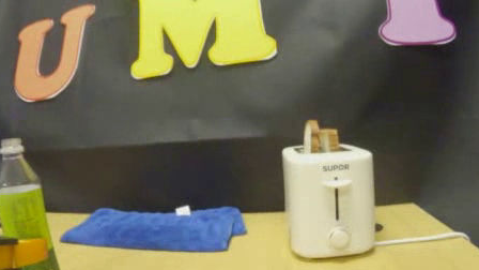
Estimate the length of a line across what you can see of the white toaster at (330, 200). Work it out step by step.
Physical size ≈ 12.4 cm
Edges: (286, 203), (373, 198)
Apparent size = √((373 − 286)² + (203 − 198)²) = 87 px
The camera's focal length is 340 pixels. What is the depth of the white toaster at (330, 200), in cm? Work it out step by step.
Depth = focal length × physical size ÷ apparent size = 340 × 12.4 ÷ 87 = 48.5 cm
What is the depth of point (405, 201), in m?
0.696
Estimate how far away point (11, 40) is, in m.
0.819
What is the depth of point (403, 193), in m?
0.690
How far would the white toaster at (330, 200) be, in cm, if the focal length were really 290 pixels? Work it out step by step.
Depth = focal length × physical size ÷ apparent size = 290 × 12.4 ÷ 87 = 41.3 cm
